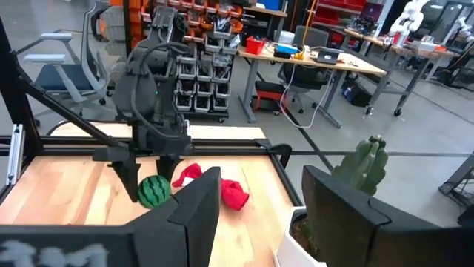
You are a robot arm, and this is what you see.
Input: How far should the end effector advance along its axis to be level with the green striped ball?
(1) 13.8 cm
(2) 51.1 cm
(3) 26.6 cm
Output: 3
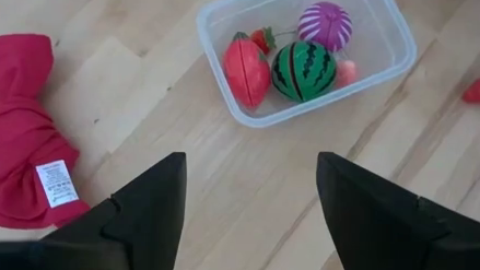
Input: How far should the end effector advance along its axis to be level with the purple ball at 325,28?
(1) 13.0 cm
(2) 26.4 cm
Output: 2
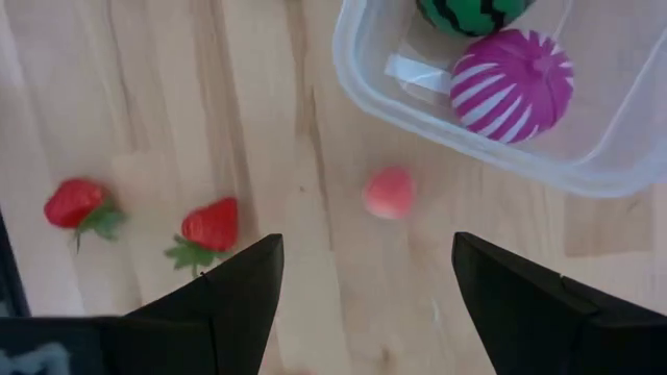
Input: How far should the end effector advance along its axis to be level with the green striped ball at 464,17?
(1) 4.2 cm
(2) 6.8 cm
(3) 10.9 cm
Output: 2
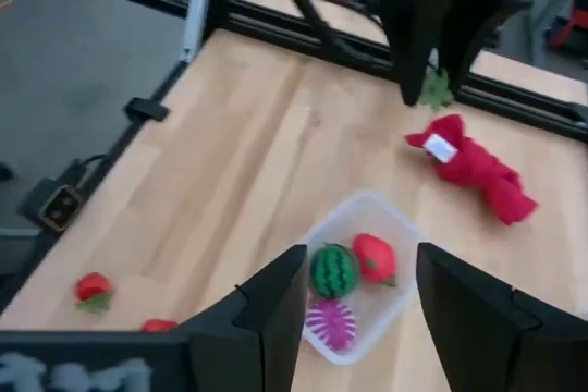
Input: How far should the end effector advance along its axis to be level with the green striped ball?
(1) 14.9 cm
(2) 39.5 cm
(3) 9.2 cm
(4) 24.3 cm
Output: 4
